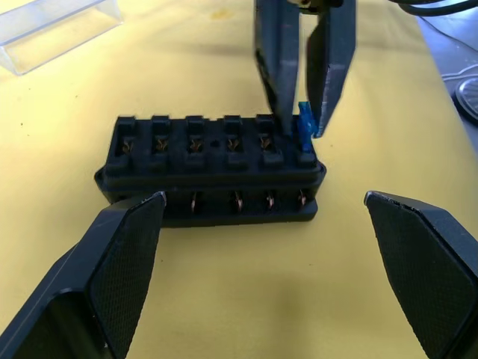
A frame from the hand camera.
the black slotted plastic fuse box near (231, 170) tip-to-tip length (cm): 10
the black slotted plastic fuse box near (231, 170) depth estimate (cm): 12
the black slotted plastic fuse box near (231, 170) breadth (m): 0.05
